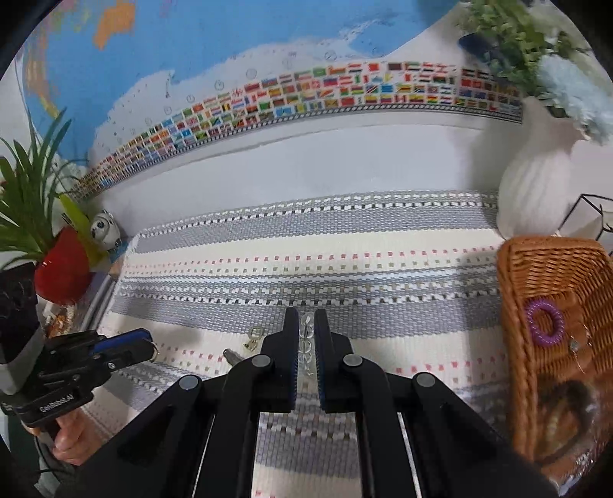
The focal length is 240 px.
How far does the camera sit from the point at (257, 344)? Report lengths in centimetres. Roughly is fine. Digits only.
21
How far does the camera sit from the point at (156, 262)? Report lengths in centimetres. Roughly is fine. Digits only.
33
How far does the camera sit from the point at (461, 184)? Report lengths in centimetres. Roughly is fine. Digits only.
26
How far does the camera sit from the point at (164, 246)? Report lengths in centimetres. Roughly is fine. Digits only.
35
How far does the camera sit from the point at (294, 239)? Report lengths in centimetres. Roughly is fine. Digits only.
28
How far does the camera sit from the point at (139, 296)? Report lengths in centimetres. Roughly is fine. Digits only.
30
